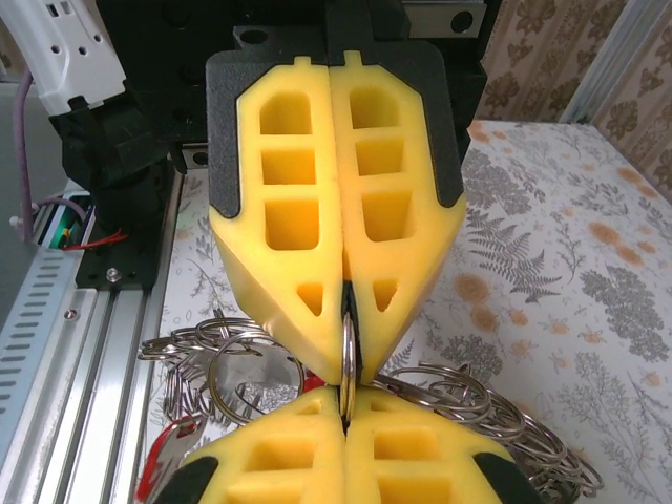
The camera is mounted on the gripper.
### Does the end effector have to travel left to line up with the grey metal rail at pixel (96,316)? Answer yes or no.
Yes.

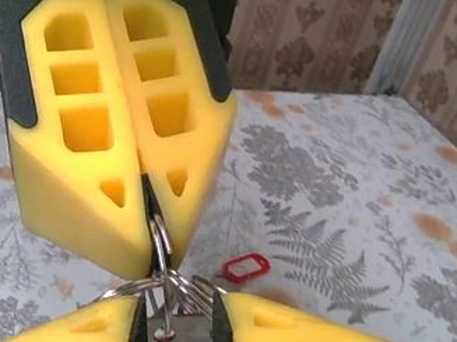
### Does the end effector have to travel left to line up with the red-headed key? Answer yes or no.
No.

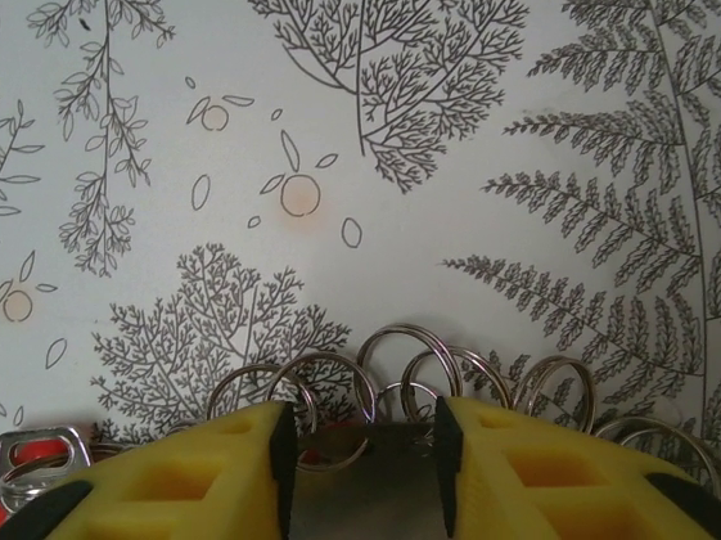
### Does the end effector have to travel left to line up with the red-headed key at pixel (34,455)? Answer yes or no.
Yes.

